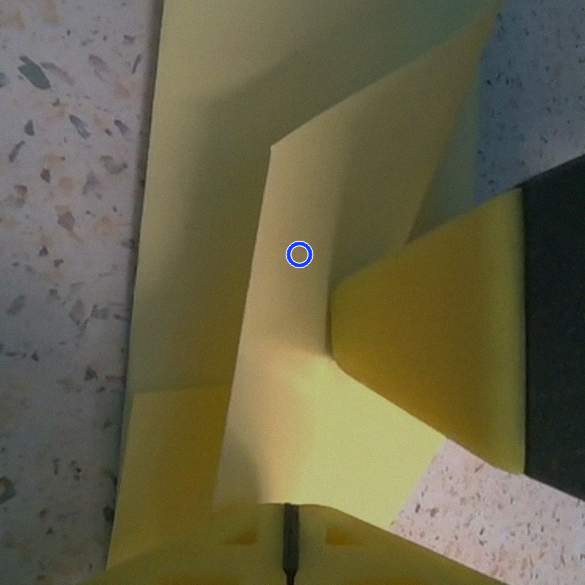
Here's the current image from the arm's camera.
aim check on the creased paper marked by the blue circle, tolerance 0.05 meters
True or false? true
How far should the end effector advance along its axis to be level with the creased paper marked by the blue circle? 0.032 meters
